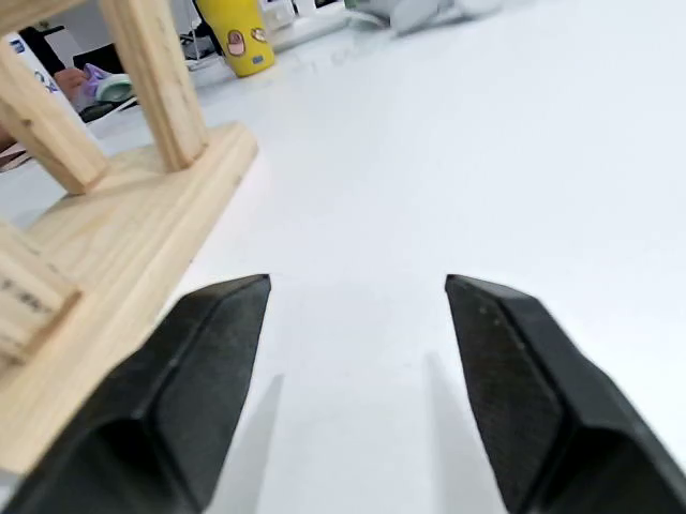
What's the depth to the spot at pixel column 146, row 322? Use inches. Depth: 6.2 inches.
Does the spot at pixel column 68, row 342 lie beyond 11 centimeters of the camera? Yep
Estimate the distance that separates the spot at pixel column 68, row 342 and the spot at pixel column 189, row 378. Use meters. roughly 0.122 meters
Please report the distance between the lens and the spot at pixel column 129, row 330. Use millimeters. It's about 148 millimeters away.
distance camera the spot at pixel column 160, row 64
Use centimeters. Estimated at 20.9 centimeters.
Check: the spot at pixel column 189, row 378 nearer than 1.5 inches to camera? Nope
